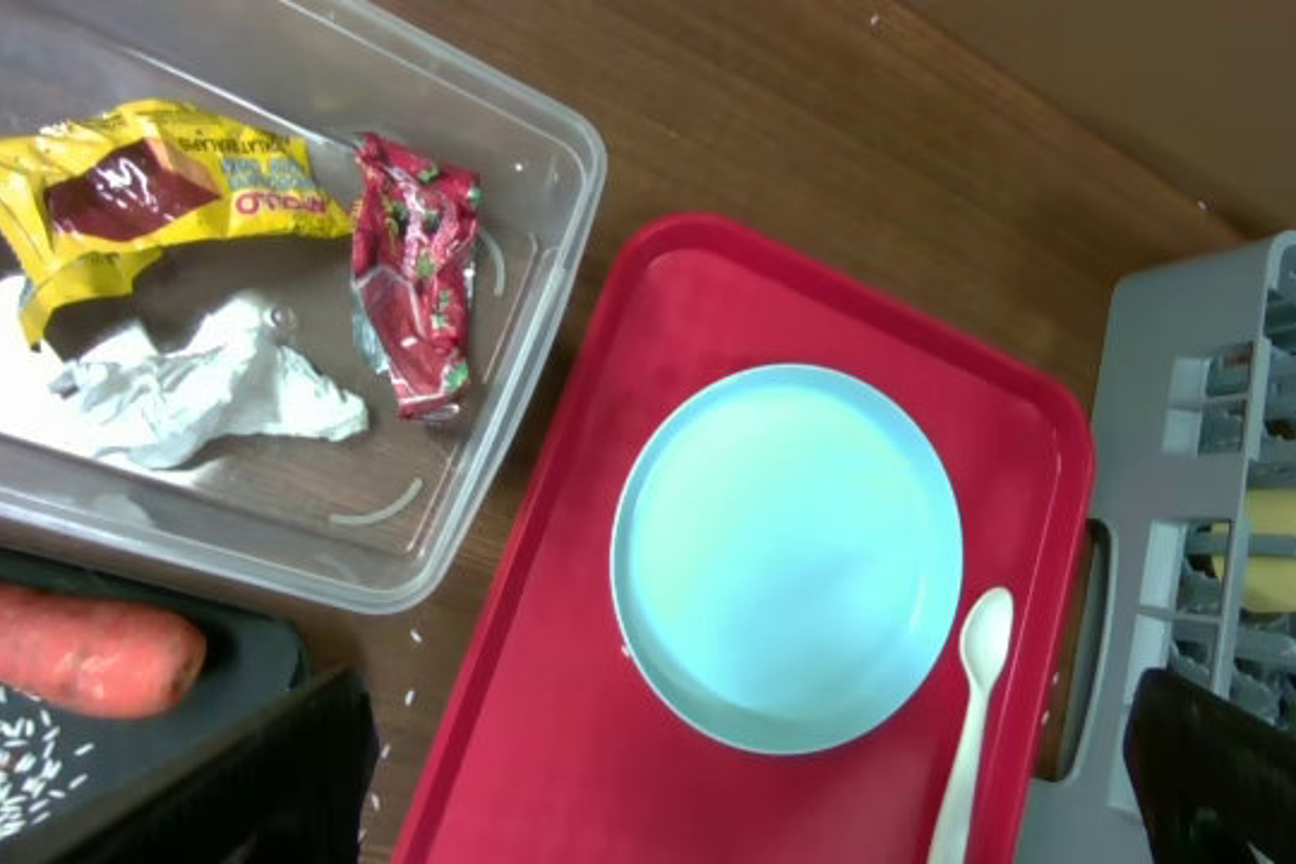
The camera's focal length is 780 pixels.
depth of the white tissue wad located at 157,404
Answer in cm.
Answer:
The white tissue wad located at 157,404 sits about 29.3 centimetres away.
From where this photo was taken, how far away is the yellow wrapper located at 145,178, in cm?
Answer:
About 26.8 centimetres from the camera.
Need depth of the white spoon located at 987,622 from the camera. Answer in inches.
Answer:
About 16.7 inches.
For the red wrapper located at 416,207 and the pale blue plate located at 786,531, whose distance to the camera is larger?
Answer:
The pale blue plate.
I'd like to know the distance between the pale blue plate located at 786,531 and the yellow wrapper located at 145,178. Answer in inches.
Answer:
The distance is about 11.6 inches.
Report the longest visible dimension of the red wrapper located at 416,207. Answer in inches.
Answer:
Roughly 4.3 inches at its longest.
